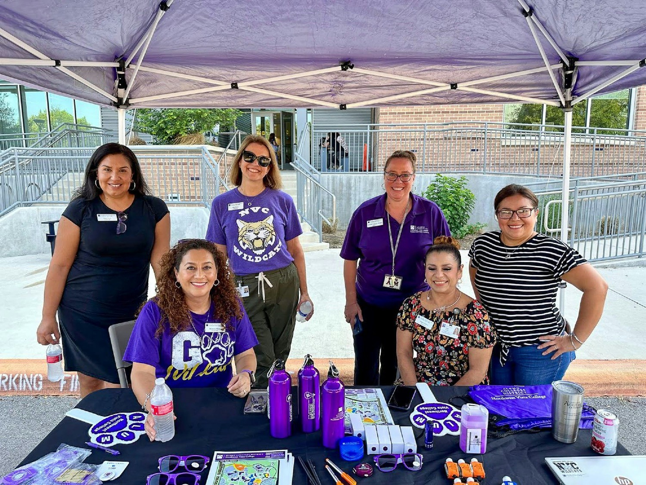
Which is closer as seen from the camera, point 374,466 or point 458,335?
point 374,466

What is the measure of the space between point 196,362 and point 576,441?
1.61 metres

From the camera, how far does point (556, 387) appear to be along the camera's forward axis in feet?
5.57

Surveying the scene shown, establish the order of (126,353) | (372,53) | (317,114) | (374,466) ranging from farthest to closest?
1. (317,114)
2. (372,53)
3. (126,353)
4. (374,466)

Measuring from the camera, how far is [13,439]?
3.20 m

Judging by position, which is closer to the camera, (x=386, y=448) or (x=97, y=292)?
(x=386, y=448)

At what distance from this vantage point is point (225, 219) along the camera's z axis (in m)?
3.06

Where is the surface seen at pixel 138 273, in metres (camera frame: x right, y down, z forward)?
(-1.14, 0.19, 2.79)

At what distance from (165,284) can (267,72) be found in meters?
2.32

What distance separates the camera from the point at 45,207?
363 inches

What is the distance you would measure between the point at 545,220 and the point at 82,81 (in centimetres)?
564

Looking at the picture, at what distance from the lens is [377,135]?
13.1 m

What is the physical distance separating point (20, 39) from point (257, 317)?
2.26m

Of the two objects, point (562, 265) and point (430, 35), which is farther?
point (430, 35)

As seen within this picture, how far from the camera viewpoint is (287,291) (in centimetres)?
312

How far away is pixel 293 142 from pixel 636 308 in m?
15.3

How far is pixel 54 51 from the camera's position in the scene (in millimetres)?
3070

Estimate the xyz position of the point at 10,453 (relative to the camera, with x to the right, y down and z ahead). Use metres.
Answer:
(-2.10, 1.41, 3.03)

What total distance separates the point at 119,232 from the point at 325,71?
1.99 m

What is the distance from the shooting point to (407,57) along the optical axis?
11.6 feet

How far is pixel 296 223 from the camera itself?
3.24 meters

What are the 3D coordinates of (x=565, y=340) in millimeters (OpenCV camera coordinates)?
(1294, 522, 2414)

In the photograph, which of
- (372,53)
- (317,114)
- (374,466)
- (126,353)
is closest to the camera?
(374,466)
